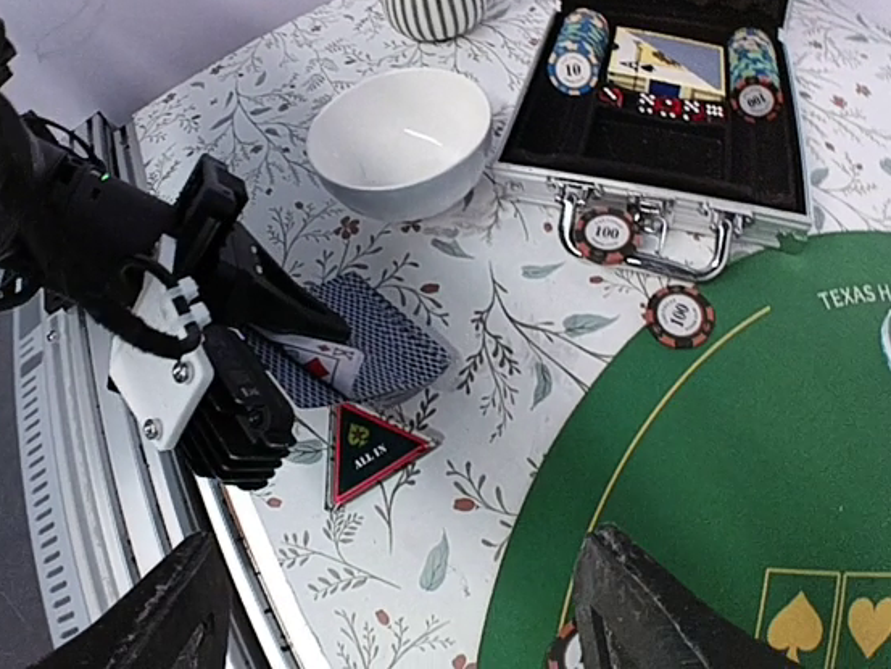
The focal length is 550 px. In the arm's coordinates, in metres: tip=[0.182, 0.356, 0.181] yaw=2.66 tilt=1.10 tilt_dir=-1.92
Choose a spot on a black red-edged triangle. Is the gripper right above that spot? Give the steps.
Black red-edged triangle: at (371, 447)
Where the gripper would land: (495, 598)
Error right in the picture ~ -0.058 m
Error up in the picture ~ 0.083 m
Picture right, in the arm's axes = (cos(yaw), sin(yaw)) = (cos(2.66), sin(2.66)) = (-0.886, 0.463)
Picture up, in the arm's axes = (-sin(yaw), cos(yaw)) = (-0.463, -0.886)
Move = error right * picture right + error up * picture up = -0.058 * (-0.886, 0.463) + 0.083 * (-0.463, -0.886) = (0.013, -0.100) m
New position = tip + move = (0.182, 0.356) + (0.013, -0.100) = (0.195, 0.256) m
Length of the move = sqrt(0.013**2 + (-0.100)**2) = 0.101 m
Lined up (within 0.02 m)? 0.101 >= 0.02, so no
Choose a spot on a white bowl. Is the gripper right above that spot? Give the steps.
White bowl: at (400, 144)
Where the gripper would land: (495, 598)
Error right in the picture ~ -0.031 m
Error up in the picture ~ 0.292 m
Picture right, in the arm's axes = (cos(yaw), sin(yaw)) = (cos(2.66), sin(2.66)) = (-0.886, 0.463)
Picture up, in the arm's axes = (-sin(yaw), cos(yaw)) = (-0.463, -0.886)
Move = error right * picture right + error up * picture up = -0.031 * (-0.886, 0.463) + 0.292 * (-0.463, -0.886) = (-0.108, -0.273) m
New position = tip + move = (0.182, 0.356) + (-0.108, -0.273) = (0.074, 0.083) m
Length of the move = sqrt((-0.108)**2 + (-0.273)**2) = 0.294 m
Lined up (within 0.02 m)? 0.294 >= 0.02, so no
